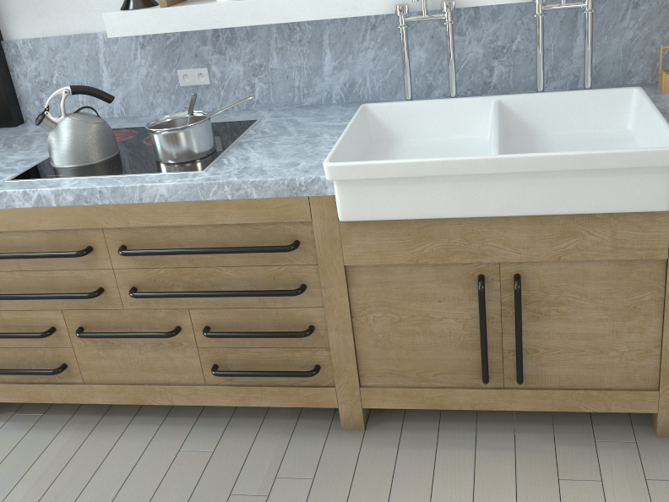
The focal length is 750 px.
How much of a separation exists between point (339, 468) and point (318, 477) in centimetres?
8

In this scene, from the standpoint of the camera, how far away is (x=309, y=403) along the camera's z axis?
2.67 m

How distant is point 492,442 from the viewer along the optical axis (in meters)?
2.54

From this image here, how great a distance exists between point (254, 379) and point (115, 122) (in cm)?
135

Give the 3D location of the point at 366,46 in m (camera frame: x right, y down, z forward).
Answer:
(0.13, -0.83, 3.02)

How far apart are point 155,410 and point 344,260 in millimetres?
1092

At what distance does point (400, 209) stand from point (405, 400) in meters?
0.72

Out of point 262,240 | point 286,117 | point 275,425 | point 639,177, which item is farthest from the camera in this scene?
point 286,117

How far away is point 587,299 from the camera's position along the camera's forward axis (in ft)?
7.55

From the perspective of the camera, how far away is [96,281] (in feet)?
8.67

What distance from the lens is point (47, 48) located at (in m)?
3.30

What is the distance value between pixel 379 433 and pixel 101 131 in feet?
4.81

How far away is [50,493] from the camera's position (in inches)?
102

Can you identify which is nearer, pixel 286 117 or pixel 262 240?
pixel 262 240

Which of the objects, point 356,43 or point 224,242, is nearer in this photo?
point 224,242

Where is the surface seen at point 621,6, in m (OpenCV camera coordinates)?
(1.08, -0.92, 2.76)

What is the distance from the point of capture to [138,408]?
298 cm

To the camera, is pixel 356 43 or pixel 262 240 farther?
pixel 356 43

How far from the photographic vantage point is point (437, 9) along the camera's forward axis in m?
2.71

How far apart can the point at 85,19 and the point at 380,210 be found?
69.4 inches

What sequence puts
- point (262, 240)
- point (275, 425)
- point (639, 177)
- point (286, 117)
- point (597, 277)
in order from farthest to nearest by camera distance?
point (286, 117), point (275, 425), point (262, 240), point (597, 277), point (639, 177)

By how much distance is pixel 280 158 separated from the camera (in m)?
2.51

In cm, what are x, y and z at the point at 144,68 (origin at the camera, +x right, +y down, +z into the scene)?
(-82, -79, 325)
